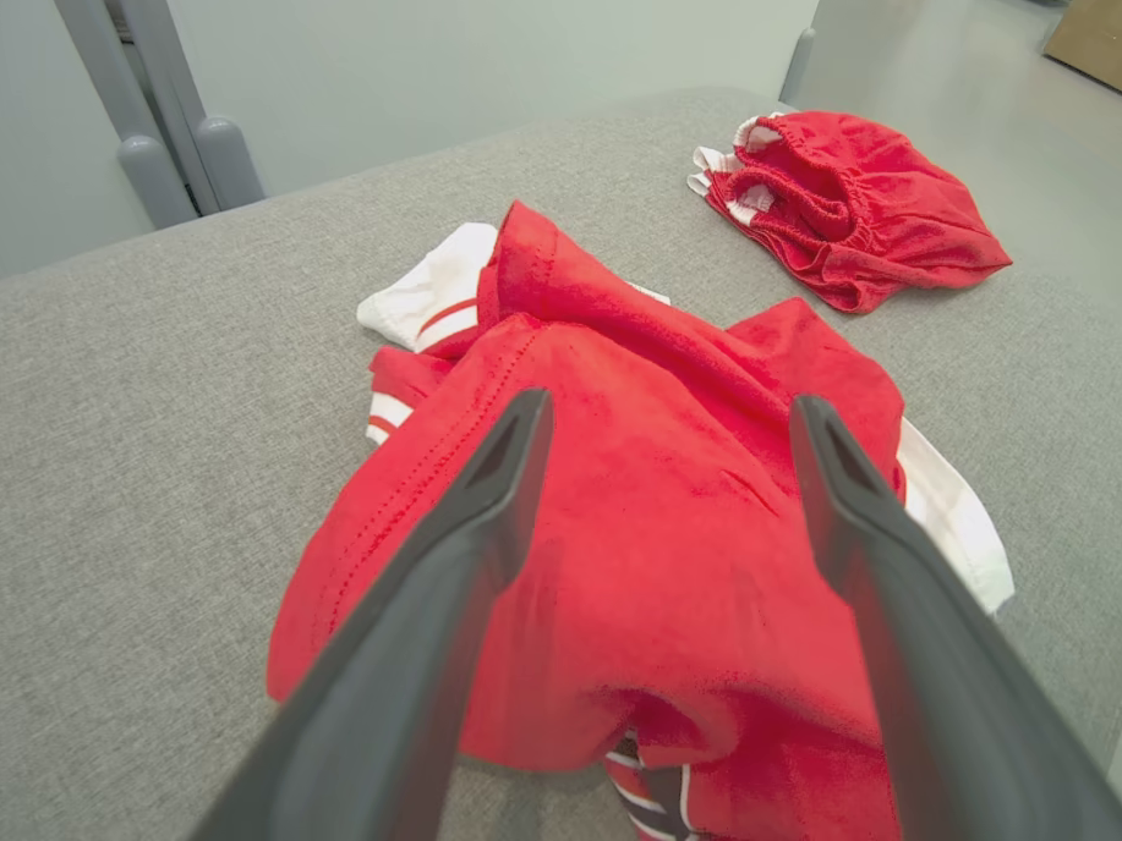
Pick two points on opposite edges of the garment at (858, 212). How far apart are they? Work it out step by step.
Real size ≈ 16.1 cm
Edge pixels: (749, 121), (949, 288)
Size in the image = √((949 − 749)² + (288 − 121)²) = 261 px
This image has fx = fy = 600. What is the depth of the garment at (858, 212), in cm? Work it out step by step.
Distance = focal length × real size / size in the image = 600 × 16.1 / 261 = 37.0 cm
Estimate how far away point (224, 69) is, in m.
0.550
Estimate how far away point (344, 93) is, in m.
0.641
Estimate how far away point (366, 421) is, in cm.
23.5
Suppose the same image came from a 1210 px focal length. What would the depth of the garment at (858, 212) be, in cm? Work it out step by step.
Distance = focal length × real size / size in the image = 1210 × 16.1 / 261 = 74.6 cm
